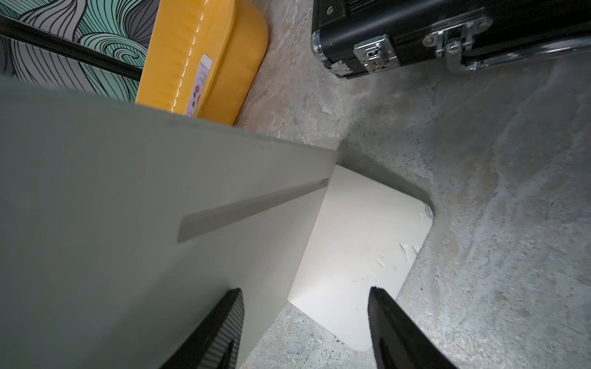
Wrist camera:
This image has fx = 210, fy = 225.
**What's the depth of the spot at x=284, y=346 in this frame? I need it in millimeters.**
About 255 millimeters.

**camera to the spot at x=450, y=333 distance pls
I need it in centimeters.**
About 16.2 centimeters.

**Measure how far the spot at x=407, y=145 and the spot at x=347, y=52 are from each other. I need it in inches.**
About 3.6 inches.

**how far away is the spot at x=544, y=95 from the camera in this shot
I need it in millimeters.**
About 137 millimeters.

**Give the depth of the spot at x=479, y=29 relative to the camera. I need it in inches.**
About 5.2 inches.

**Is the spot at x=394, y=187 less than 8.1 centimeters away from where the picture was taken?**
No.

